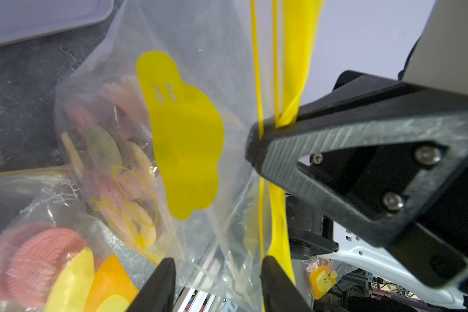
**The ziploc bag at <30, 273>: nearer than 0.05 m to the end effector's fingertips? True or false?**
False.

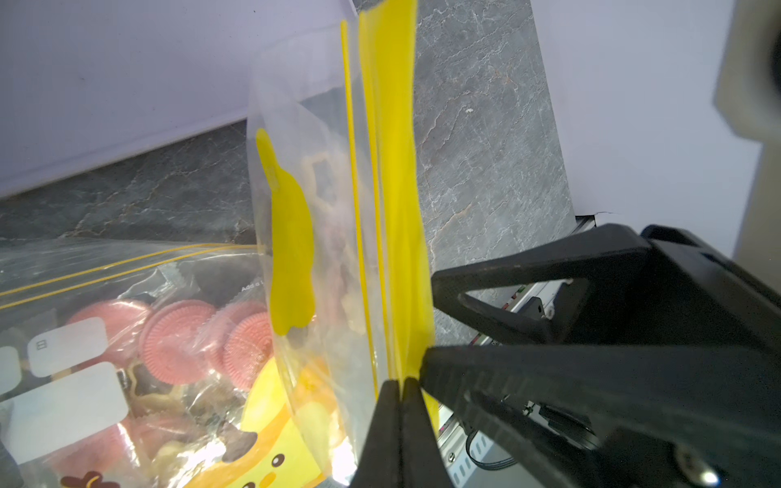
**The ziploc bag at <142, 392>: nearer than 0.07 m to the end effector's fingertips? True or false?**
False.

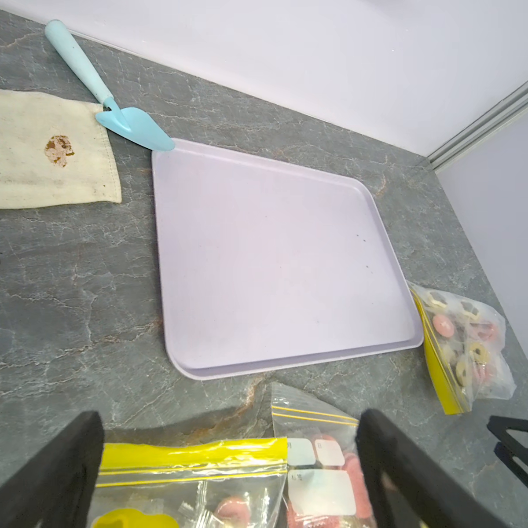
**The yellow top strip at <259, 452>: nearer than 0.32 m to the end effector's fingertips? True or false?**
True.

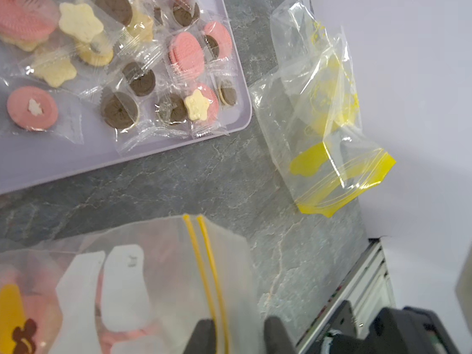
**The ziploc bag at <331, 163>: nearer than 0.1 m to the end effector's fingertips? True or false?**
False.

